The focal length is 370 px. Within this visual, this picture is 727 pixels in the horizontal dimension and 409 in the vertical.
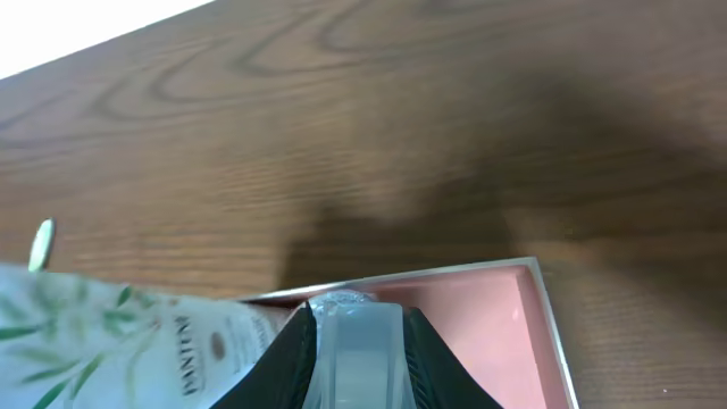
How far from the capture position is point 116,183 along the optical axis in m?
0.386

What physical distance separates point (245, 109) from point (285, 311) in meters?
0.216

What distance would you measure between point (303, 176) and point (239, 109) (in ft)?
0.352

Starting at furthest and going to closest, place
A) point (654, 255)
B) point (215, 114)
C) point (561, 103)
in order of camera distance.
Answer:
point (215, 114) > point (561, 103) > point (654, 255)

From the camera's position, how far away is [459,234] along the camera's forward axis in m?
0.270

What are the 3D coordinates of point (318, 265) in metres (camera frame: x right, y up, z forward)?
(-0.033, -0.050, 0.295)

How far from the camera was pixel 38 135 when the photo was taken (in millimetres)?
447

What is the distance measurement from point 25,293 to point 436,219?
0.759 feet

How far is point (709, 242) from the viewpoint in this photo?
0.224 metres

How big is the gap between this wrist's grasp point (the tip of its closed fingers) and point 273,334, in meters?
0.122

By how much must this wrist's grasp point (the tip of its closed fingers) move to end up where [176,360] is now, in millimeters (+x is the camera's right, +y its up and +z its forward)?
(-71, -27, 48)

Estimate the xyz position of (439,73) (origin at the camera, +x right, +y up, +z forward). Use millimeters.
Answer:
(66, 109, 310)

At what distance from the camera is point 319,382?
0.261ft

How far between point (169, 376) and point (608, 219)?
26.6 cm

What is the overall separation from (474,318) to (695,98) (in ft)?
0.696

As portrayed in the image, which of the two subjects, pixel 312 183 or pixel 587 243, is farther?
pixel 312 183

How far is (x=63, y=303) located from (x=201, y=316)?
0.055m

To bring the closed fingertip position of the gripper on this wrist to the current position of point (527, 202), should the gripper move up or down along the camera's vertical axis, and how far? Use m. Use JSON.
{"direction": "up", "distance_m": 0.035}

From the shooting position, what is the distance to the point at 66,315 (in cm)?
11.6

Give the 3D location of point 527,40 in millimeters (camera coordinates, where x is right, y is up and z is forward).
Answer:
(135, 131, 295)

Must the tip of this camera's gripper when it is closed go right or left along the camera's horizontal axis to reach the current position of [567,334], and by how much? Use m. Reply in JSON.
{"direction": "right", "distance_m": 0.133}

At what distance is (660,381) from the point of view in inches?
8.43

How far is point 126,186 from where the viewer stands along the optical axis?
381mm

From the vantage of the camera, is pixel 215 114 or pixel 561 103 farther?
pixel 215 114

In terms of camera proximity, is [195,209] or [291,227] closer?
[291,227]

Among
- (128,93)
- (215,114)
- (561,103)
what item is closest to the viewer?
(561,103)

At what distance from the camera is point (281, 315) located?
0.724 ft
